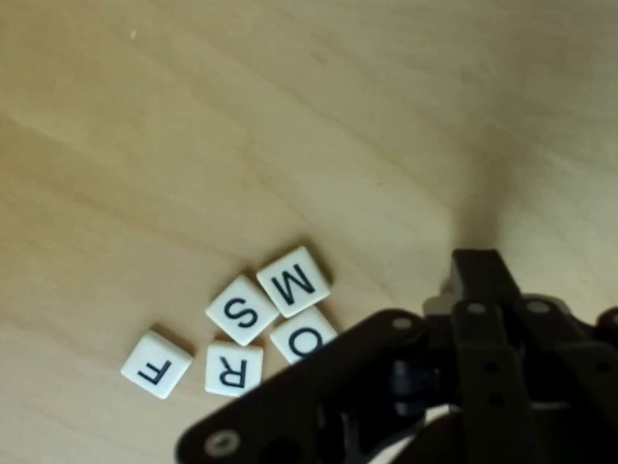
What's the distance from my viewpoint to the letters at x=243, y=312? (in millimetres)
175 mm
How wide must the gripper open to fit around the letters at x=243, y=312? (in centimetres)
1.9 cm
